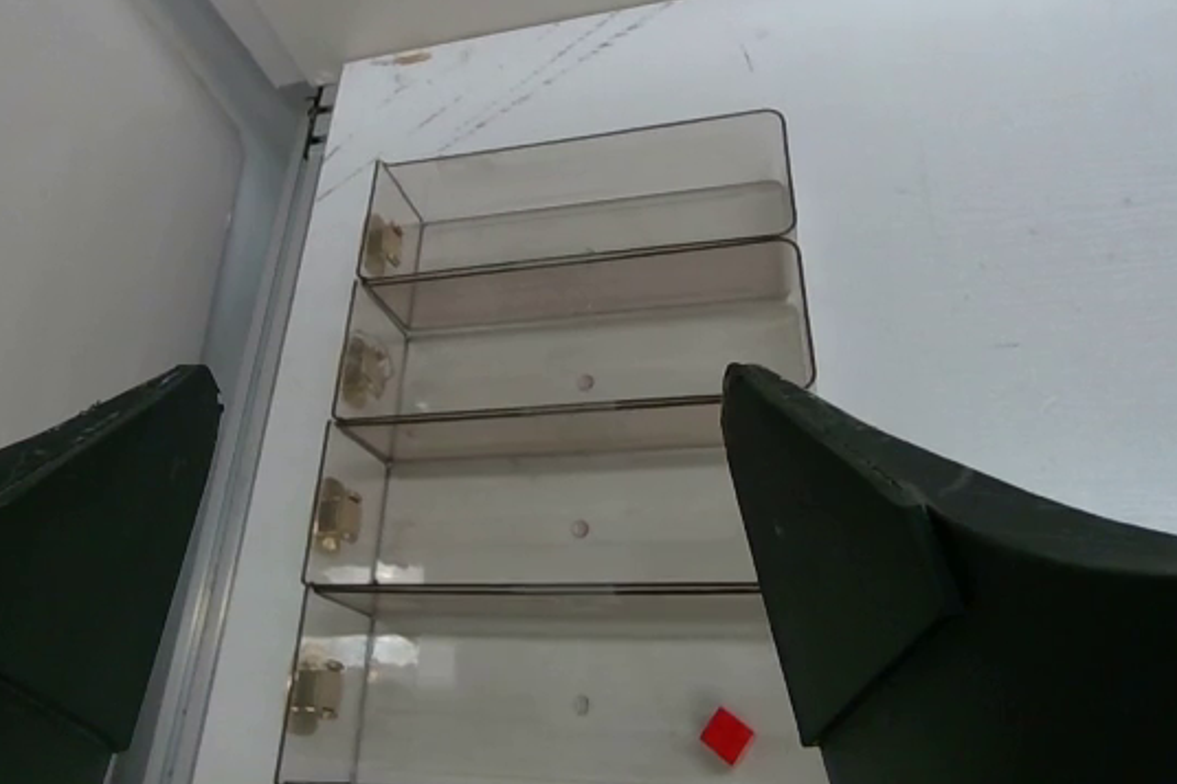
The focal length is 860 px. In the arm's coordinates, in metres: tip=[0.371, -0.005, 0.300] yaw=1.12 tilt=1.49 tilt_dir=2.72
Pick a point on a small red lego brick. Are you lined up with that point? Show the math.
Small red lego brick: at (725, 732)
Going straight down, the gripper lands at: (682, 676)
Offset right in the picture: about 0.016 m
Offset up in the picture: about -0.024 m
Picture right, in the arm's axes = (cos(yaw), sin(yaw)) = (cos(1.12), sin(1.12)) = (0.436, 0.900)
Picture up, in the arm's axes = (-sin(yaw), cos(yaw)) = (-0.900, 0.436)
Move = offset right * picture right + offset up * picture up = 0.016 * (0.436, 0.900) + (-0.024) * (-0.900, 0.436) = (0.029, 0.004) m
New position = tip + move = (0.371, -0.005) + (0.029, 0.004) = (0.400, -0.001) m
Distance to move = sqrt(0.029^2 + 0.004^2) = 0.029 m
Lined up (within 0.02 m)? 0.029 >= 0.02, so no
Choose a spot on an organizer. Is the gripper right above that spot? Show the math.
Organizer: at (462, 695)
Going straight down, the gripper lands at: (682, 676)
Offset right in the picture: about -0.102 m
Offset up in the picture: about -0.002 m
Picture right, in the arm's axes = (cos(yaw), sin(yaw)) = (cos(1.12), sin(1.12)) = (0.436, 0.900)
Picture up, in the arm's axes = (-sin(yaw), cos(yaw)) = (-0.900, 0.436)
Move = offset right * picture right + offset up * picture up = -0.102 * (0.436, 0.900) + (-0.002) * (-0.900, 0.436) = (-0.043, -0.093) m
New position = tip + move = (0.371, -0.005) + (-0.043, -0.093) = (0.328, -0.098) m
Distance to move = sqrt((-0.043)^2 + (-0.093)^2) = 0.102 m
Lined up (within 0.02 m)? 0.102 >= 0.02, so no
